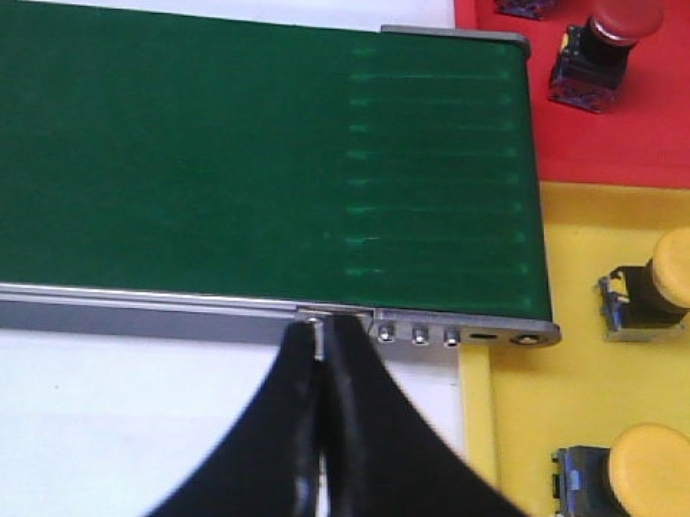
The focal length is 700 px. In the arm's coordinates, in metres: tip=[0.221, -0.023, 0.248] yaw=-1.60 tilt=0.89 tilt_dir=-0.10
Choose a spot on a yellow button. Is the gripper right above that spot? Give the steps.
Yellow button: at (656, 469)
Spot straight below the gripper: (294, 515)
Gap right in the image ≈ 0.133 m
Gap up in the image ≈ 0.008 m
Image right, in the arm's axes = (cos(yaw), sin(yaw)) = (cos(-1.60), sin(-1.60)) = (-0.029, -1.000)
Image up, in the arm's axes = (-sin(yaw), cos(yaw)) = (1.000, -0.029)
Move = gap right · image right + gap up · image up = 0.133 · (-0.029, -1.000) + 0.008 · (1.000, -0.029) = (0.004, -0.133) m
Goal = tip + move = (0.221, -0.023) + (0.004, -0.133) = (0.225, -0.156) m
Distance to move = √(0.004² + (-0.133)²) = 0.133 m
Lined up (within 0.02 m)? 0.133 ≥ 0.02, so no
